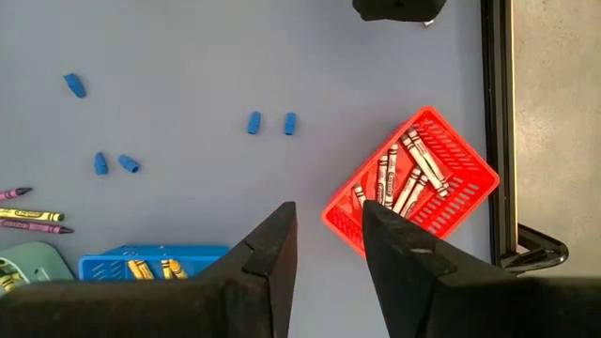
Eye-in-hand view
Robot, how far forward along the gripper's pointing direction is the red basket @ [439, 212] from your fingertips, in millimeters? About 204mm along the axis.
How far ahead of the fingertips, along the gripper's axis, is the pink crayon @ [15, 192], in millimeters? Around 204mm forward.
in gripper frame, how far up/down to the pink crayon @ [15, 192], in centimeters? It's 8.7cm down.
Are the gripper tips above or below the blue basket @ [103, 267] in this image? In the image, the gripper tips are above the blue basket @ [103, 267].
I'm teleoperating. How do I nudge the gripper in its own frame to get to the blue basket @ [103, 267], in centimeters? You'd move 21.9cm left, 15.7cm down and 16.9cm forward.
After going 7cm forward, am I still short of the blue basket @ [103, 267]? yes
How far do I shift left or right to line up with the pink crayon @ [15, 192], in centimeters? 32.1cm left, more or less.
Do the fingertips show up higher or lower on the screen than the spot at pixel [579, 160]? The fingertips are lower in the picture.
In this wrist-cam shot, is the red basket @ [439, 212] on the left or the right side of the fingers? Right.
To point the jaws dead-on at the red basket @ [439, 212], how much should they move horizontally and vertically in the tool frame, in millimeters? It's 142mm right and 110mm down.
